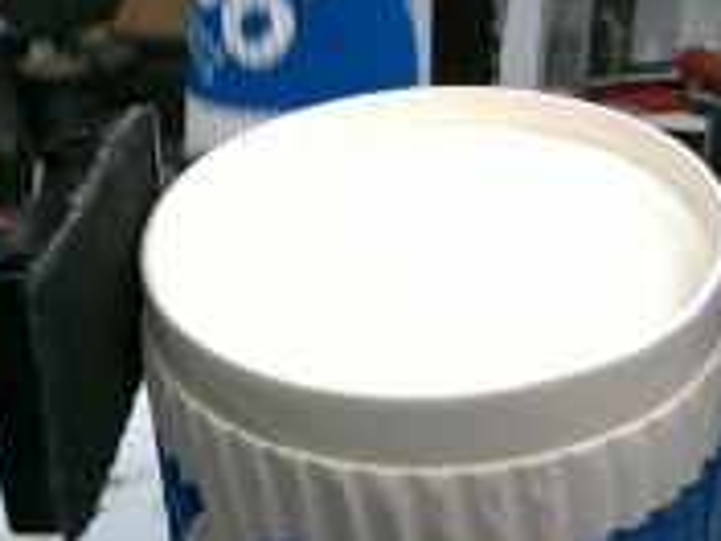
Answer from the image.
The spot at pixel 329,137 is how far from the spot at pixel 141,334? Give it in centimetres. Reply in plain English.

That's roughly 3.8 centimetres.

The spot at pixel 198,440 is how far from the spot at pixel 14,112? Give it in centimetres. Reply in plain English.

That's roughly 22.3 centimetres.

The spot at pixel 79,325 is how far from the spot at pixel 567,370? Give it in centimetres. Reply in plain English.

That's roughly 4.4 centimetres.

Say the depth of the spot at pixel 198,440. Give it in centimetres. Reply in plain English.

8.3 centimetres from the camera.

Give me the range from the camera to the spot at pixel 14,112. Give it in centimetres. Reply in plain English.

Approximately 27.5 centimetres.

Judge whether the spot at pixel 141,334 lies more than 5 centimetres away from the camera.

yes

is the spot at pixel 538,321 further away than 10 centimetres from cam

no

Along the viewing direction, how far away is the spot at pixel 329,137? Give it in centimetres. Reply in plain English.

I'd estimate 12.0 centimetres.

